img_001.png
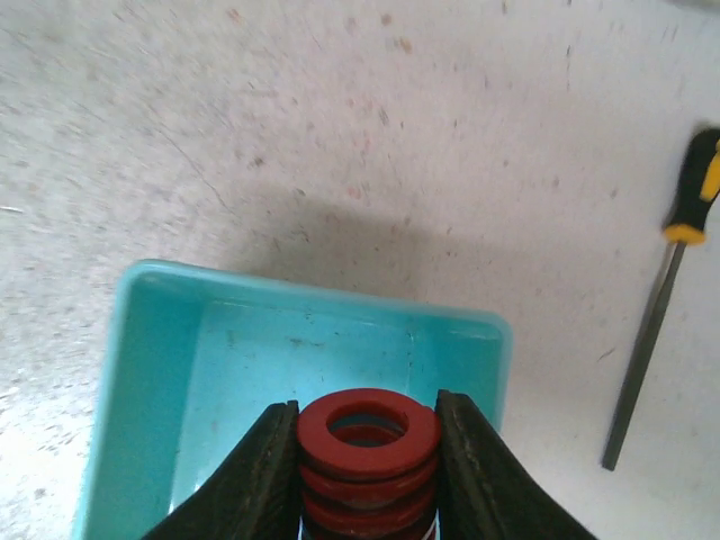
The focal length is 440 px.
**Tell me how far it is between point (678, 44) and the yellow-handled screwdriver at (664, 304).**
Somewhere around 13.6 centimeters.

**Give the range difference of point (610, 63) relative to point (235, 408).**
Around 4.2 centimeters deeper.

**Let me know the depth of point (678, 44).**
Roughly 22.6 centimeters.

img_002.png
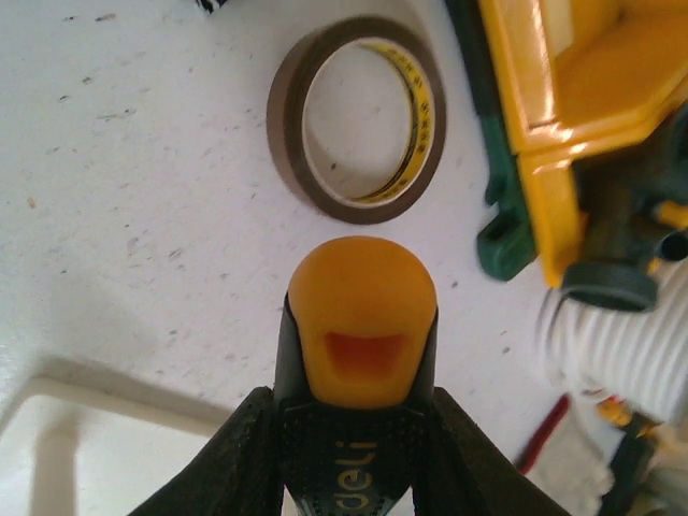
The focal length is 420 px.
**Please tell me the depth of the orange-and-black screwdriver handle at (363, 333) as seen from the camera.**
6.8 centimeters, roughly.

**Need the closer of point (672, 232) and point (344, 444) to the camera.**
point (344, 444)

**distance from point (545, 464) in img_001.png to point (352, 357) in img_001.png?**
About 10.2 centimeters, straight-line.

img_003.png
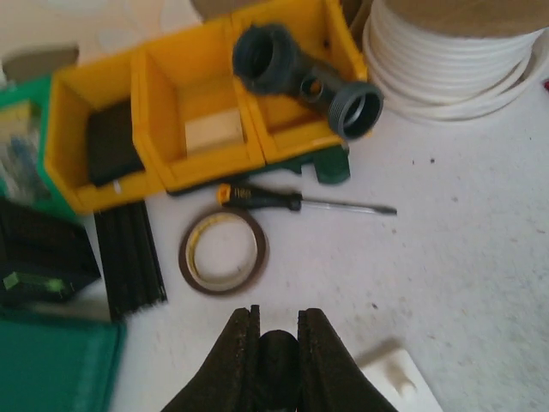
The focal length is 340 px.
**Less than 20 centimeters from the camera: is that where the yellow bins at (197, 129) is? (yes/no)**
no

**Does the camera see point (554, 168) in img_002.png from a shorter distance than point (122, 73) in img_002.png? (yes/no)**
no

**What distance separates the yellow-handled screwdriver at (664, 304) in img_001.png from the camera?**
The camera is 21.0 centimeters from the yellow-handled screwdriver at (664, 304) in img_001.png.

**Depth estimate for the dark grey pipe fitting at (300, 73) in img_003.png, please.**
Somewhere near 30.9 centimeters.

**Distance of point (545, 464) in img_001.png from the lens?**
Close to 19.6 centimeters.

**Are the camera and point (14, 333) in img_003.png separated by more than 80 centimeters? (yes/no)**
no

